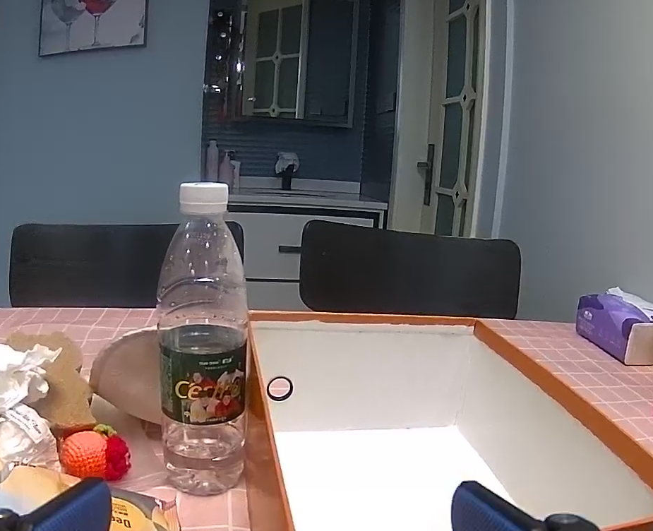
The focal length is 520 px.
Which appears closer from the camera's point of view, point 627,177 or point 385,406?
point 385,406

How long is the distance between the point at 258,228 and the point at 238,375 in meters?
1.893

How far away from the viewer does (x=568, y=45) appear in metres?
1.040

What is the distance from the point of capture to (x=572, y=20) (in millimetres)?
1015

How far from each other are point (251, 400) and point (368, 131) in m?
2.440

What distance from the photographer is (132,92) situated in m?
1.942

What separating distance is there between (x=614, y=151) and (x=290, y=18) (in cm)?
204.7

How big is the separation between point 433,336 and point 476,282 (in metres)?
0.515

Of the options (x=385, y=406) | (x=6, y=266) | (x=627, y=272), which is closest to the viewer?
(x=385, y=406)

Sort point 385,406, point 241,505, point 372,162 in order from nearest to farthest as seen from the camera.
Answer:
point 241,505 < point 385,406 < point 372,162

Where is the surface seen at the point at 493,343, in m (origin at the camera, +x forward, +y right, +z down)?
(0.437, 0.145, 0.063)

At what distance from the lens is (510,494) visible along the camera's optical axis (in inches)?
15.20

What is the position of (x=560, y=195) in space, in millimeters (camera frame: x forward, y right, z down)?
(1108, 523, -172)

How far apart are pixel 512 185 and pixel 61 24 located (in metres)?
1.791

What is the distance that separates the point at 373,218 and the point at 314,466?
1.956 meters

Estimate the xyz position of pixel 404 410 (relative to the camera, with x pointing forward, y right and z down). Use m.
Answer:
(0.481, 0.074, 0.134)

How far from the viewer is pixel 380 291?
940 millimetres

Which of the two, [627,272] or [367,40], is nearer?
[627,272]

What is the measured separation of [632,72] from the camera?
0.844 metres

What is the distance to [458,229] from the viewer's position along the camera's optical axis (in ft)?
6.212

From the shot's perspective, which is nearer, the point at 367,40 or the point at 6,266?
the point at 6,266

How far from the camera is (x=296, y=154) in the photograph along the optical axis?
269.3 centimetres

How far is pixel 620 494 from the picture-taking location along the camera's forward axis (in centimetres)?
26.0
